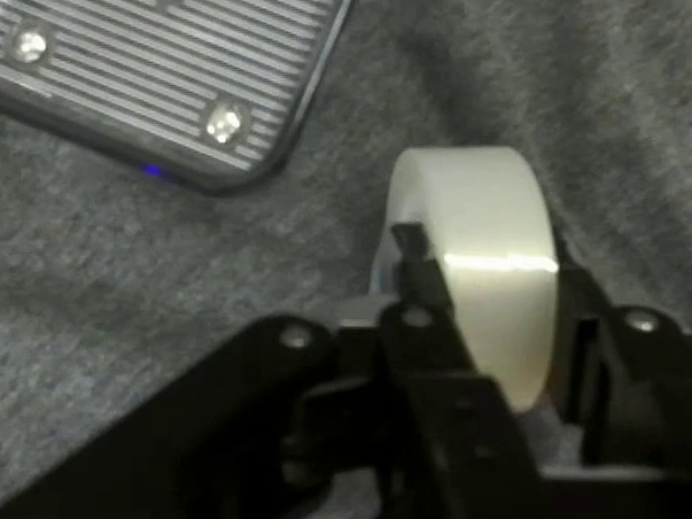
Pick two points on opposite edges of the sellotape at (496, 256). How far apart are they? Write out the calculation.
True size: about 5.0 cm
Opposite edges: (424, 148), (555, 345)
Size in the image = sqrt((555 - 424)^2 + (345 - 148)^2) = 237 px
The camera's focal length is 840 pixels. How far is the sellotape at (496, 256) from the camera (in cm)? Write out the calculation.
Distance from the camera = focal length * true size / size in the image = 840 * 5.0 / 237 = 17.7 cm
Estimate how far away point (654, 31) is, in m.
0.202
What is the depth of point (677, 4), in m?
0.204
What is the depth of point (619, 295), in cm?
19.2
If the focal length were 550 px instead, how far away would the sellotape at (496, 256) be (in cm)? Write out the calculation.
Distance from the camera = focal length * true size / size in the image = 550 * 5.0 / 237 = 11.6 cm
